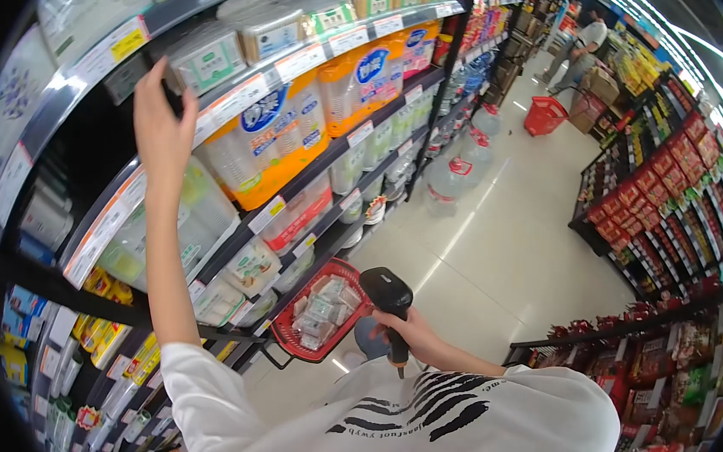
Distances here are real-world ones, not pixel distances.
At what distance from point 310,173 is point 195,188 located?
0.959ft

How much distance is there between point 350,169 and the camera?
80.9 centimetres

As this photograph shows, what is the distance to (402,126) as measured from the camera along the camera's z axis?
95.8 cm

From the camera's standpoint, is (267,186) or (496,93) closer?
(267,186)

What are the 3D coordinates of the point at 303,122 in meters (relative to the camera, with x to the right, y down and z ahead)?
(-0.124, -0.218, 0.520)

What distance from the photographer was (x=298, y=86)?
0.420 meters

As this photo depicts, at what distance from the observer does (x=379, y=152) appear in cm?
94.6

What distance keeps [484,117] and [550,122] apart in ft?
3.062

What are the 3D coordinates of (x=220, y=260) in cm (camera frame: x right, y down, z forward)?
(-31.6, 7.7, 52.8)

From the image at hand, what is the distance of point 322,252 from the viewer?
3.749 ft

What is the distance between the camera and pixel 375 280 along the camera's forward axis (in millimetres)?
415

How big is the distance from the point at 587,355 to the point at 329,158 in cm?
138.5

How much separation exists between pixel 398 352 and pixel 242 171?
1.411ft

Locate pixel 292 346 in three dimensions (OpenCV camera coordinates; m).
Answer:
(-0.305, 0.522, 1.035)

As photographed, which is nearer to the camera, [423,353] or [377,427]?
[377,427]

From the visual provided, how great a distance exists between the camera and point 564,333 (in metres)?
0.930

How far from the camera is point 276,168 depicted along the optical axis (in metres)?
0.535

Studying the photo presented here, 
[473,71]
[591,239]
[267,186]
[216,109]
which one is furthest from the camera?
[591,239]

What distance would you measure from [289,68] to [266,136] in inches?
5.30

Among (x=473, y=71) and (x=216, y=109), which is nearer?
(x=216, y=109)

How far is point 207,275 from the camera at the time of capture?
1.653 feet

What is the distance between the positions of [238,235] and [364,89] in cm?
45.2

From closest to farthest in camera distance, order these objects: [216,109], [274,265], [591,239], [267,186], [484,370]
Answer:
[216,109]
[484,370]
[267,186]
[274,265]
[591,239]
